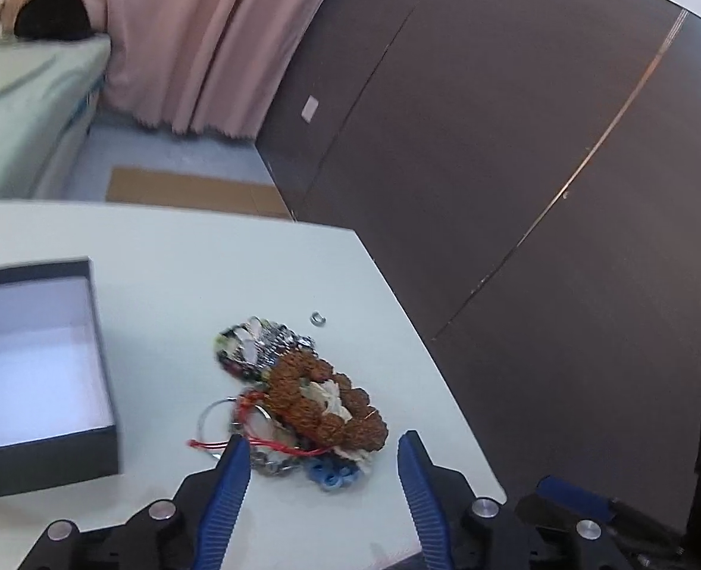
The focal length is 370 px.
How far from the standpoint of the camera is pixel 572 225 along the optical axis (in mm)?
568

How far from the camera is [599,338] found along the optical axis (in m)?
0.510

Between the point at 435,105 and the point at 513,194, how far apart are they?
0.341 metres

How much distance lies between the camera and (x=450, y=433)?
0.293 metres

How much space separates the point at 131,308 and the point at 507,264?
2.121 feet

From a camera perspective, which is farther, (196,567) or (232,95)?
(232,95)

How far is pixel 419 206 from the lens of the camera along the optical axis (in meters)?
0.876

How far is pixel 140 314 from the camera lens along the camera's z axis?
237 mm

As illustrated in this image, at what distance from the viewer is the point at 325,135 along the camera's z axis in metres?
1.241

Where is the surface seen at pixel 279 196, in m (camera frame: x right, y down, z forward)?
(-0.289, -0.372, 1.478)

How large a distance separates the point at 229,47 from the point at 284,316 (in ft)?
4.925

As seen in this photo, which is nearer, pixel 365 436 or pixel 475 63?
pixel 365 436

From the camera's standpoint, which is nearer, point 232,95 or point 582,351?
point 582,351

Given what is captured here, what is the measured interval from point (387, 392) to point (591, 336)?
44.3 cm

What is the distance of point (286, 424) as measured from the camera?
0.727 feet

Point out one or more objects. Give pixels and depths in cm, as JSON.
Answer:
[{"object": "white table", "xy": [182, 269], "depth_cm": 29.2}, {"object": "black box", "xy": [19, 377], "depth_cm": 14.8}]

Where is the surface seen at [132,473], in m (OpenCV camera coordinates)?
(-0.120, 0.100, 0.155)

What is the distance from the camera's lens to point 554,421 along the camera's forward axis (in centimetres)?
55.3
